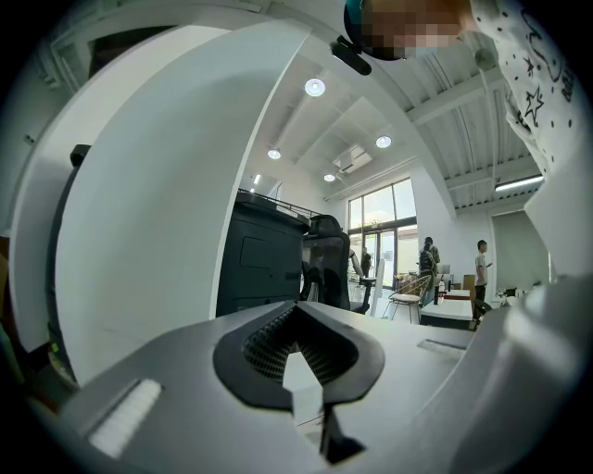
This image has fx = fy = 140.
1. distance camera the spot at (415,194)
Roughly 381.9 cm
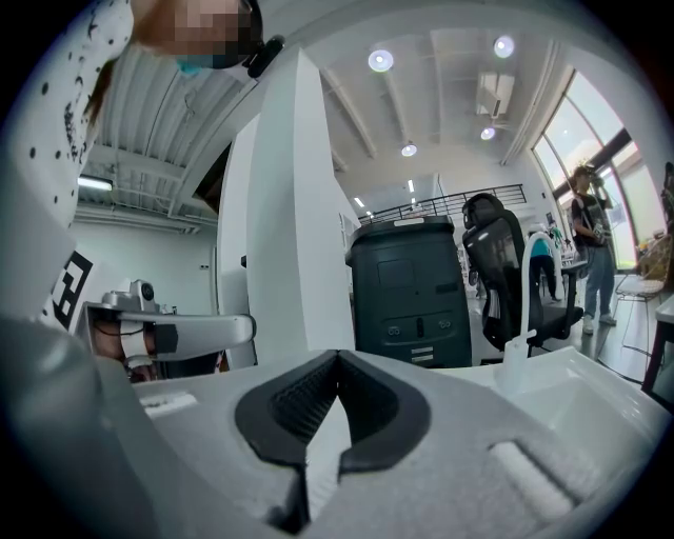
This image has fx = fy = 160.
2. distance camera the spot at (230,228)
Roughly 104.3 cm
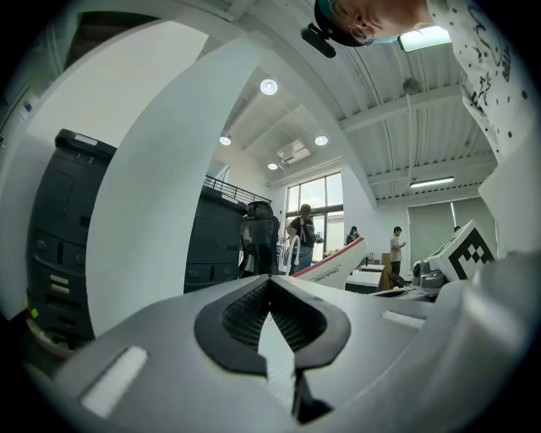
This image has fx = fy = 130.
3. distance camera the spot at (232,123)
Roughly 475.8 cm
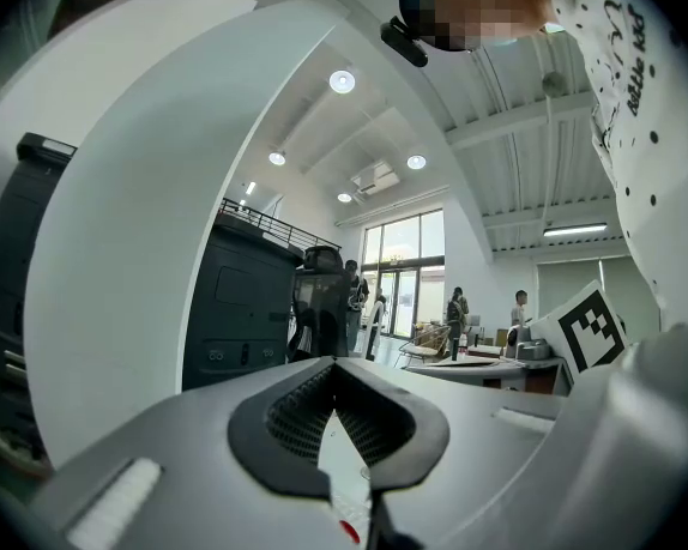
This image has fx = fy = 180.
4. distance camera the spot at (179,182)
Roughly 14.5 cm
